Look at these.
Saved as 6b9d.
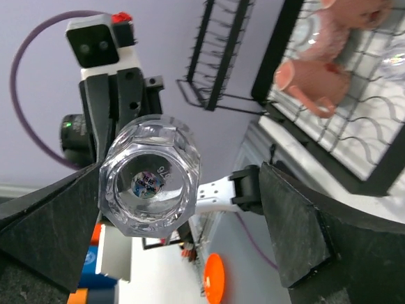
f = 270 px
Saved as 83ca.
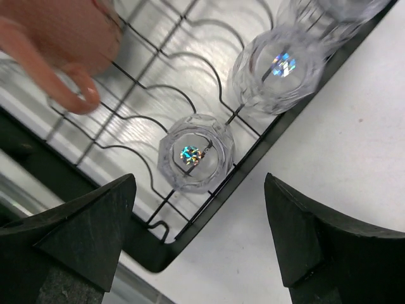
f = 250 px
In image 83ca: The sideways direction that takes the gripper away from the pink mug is right.
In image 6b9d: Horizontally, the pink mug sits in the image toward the right.
